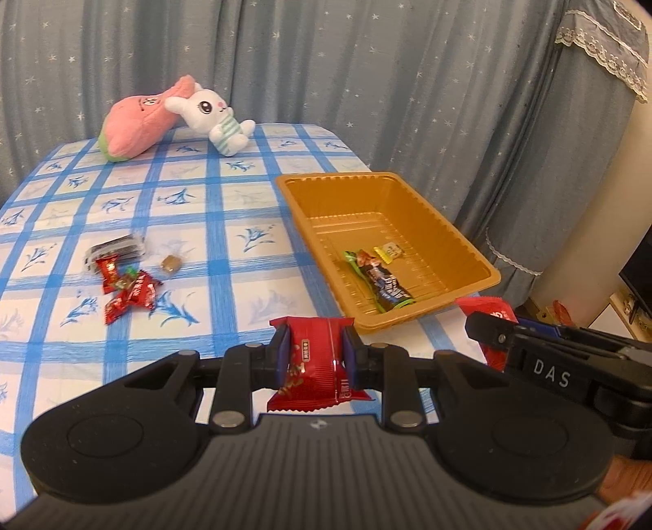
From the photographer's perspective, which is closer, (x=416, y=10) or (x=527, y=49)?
(x=416, y=10)

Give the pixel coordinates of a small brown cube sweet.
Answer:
[171,263]

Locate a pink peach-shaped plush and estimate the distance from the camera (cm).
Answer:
(136, 124), 47.2 cm

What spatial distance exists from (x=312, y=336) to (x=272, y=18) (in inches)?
30.58

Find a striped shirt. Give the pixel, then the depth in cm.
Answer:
[232, 126], 55.4 cm

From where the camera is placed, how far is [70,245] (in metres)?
0.335

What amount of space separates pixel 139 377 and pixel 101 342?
25.4cm

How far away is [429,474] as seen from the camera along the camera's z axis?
0.140ft

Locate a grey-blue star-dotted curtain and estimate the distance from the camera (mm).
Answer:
[366, 73], 792 mm

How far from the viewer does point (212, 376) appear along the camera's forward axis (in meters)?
0.090

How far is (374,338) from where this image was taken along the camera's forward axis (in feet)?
1.037

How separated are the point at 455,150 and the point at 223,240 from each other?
3.326 ft

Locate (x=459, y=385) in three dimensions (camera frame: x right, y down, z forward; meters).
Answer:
(0.039, 0.035, 0.072)

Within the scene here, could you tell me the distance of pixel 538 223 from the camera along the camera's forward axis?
3.292ft

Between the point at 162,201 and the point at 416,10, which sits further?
the point at 416,10

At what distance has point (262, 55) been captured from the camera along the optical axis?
0.661 m

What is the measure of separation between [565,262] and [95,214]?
1779 millimetres

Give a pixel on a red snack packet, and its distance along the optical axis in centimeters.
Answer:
(313, 367), 12.4 centimeters

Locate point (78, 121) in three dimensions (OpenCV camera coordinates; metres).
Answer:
(-0.668, -0.381, 0.586)

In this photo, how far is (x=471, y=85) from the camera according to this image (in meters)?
0.889

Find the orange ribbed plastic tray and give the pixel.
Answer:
[309,215]

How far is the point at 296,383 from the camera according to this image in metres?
0.121

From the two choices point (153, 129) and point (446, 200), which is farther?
point (446, 200)
